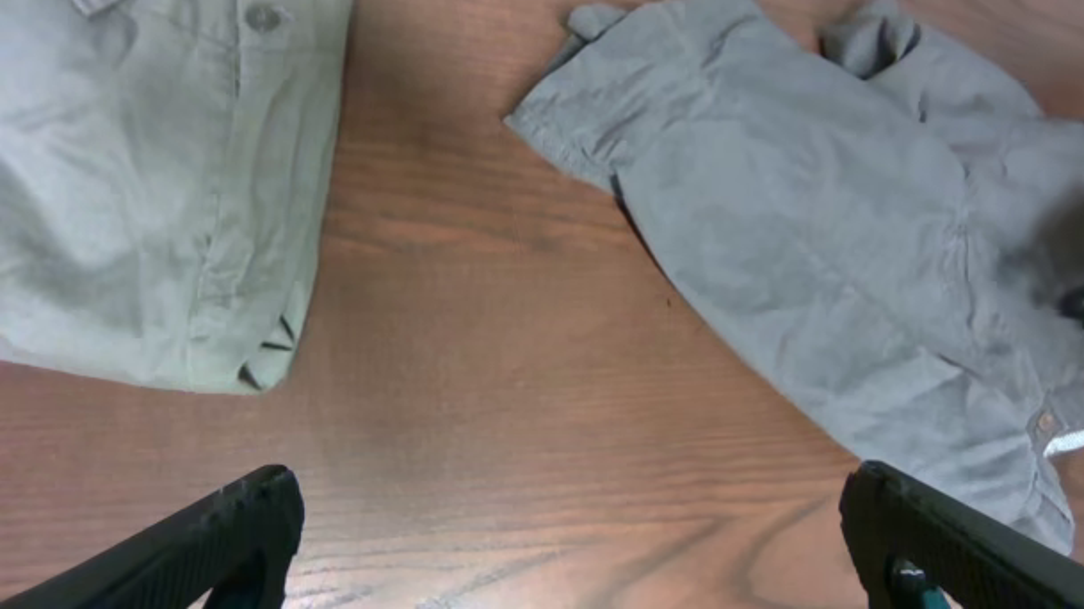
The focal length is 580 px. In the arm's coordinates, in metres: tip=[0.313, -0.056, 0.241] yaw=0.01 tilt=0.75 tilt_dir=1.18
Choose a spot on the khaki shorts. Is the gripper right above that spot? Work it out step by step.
Khaki shorts: pixel (145, 180)
Where the gripper would land: (416, 441)
Gap right in the image ≈ -0.138 m
Gap up in the image ≈ 0.122 m
Image right, in the arm's axes = (cos(yaw), sin(yaw)) = (cos(0.01), sin(0.01)) = (1.000, 0.010)
Image up, in the arm's axes = (-sin(yaw), cos(yaw)) = (-0.010, 1.000)
Move = gap right × image right + gap up × image up = -0.138 × (1.000, 0.010) + 0.122 × (-0.010, 1.000) = (-0.139, 0.121) m
New position = tip + move = (0.313, -0.056) + (-0.139, 0.121) = (0.174, 0.065) m
Distance to move = √((-0.139)² + 0.121²) = 0.184 m
Lined up (within 0.02 m)? 0.184 ≥ 0.02, so no
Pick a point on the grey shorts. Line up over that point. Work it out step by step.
Grey shorts: pixel (855, 235)
Where the gripper would land: (416, 441)
Gap right in the image ≈ 0.317 m
Gap up in the image ≈ 0.154 m
Image right, in the arm's axes = (cos(yaw), sin(yaw)) = (cos(0.01), sin(0.01)) = (1.000, 0.010)
Image up, in the arm's axes = (-sin(yaw), cos(yaw)) = (-0.010, 1.000)
Move = gap right × image right + gap up × image up = 0.317 × (1.000, 0.010) + 0.154 × (-0.010, 1.000) = (0.315, 0.157) m
New position = tip + move = (0.313, -0.056) + (0.315, 0.157) = (0.628, 0.101) m
Distance to move = √(0.315² + 0.157²) = 0.352 m
Lined up already (within 0.02 m)? 0.352 ≥ 0.02, so no
